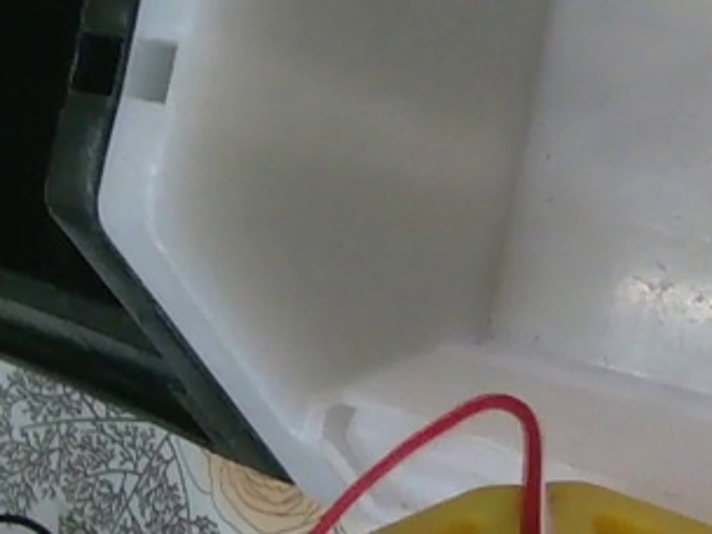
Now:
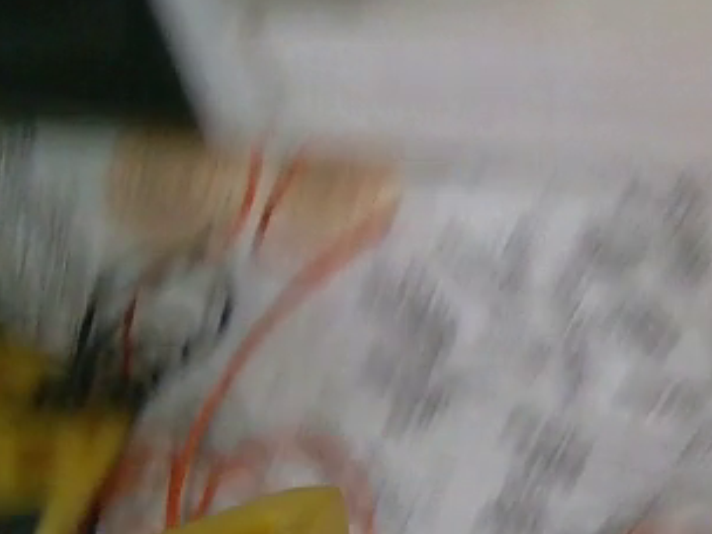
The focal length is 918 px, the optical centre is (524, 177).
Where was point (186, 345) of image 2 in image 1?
out of view
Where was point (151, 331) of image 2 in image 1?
out of view
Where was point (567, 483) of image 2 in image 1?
out of view
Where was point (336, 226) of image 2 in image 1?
out of view
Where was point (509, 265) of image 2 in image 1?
out of view
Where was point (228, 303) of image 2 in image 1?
out of view
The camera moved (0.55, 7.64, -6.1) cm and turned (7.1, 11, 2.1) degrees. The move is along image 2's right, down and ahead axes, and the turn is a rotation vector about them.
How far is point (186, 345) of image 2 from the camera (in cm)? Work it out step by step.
Match in image 1: out of view, so can't triangulate
Depth ≈ 21.2 cm
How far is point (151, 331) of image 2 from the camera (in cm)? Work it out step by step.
Match in image 1: out of view, so can't triangulate
Depth ≈ 21.5 cm
